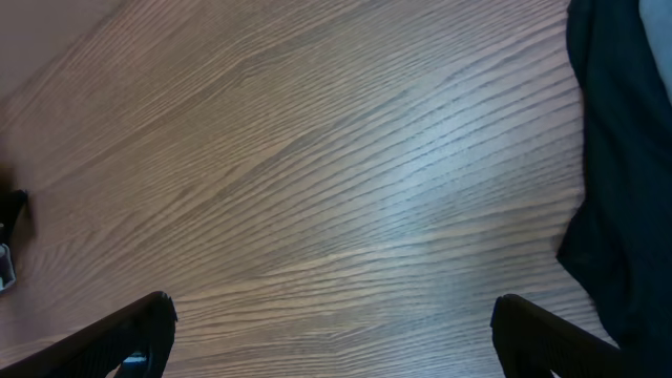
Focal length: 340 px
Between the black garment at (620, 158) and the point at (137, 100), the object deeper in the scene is the point at (137, 100).
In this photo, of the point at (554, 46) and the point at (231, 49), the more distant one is the point at (231, 49).
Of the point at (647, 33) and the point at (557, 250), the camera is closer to the point at (647, 33).
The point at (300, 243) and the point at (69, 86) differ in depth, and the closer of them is the point at (300, 243).
